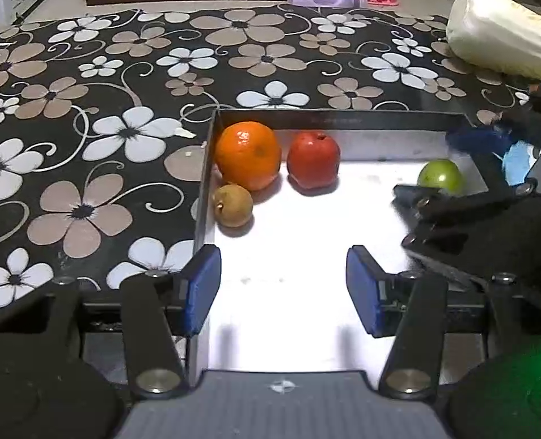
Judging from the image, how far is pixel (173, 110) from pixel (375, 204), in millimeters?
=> That's roughly 178 millimeters.
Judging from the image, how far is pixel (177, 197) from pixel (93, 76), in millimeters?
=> That's roughly 185 millimeters.
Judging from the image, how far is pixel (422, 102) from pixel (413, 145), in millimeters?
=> That's roughly 93 millimeters.
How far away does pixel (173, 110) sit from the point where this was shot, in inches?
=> It's roughly 13.0 inches from the lens.
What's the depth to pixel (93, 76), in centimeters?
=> 36.0 centimeters or so.
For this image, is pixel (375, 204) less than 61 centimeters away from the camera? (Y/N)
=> Y
